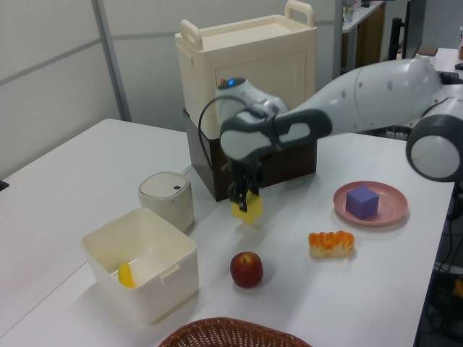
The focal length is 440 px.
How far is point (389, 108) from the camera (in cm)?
70.6
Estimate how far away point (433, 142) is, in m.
0.625
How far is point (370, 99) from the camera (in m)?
0.718
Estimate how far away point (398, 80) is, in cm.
68.7
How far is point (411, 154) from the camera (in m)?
0.660
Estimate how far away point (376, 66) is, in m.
0.728
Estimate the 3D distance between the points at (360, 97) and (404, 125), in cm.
8.7
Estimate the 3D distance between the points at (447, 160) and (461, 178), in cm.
4.3
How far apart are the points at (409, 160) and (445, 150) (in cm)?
6.8
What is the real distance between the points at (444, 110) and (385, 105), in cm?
8.9
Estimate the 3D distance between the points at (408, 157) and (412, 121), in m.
0.082
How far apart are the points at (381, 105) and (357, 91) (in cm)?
4.8
